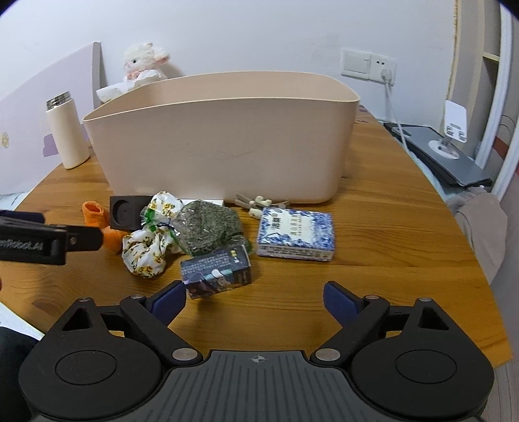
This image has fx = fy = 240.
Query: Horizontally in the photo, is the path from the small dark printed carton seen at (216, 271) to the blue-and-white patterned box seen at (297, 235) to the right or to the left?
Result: right
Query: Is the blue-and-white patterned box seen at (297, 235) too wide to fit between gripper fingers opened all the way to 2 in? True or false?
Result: true
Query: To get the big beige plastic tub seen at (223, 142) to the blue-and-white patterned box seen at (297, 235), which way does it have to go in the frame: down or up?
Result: down
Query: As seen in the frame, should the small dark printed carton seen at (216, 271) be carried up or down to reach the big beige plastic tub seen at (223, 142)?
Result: up
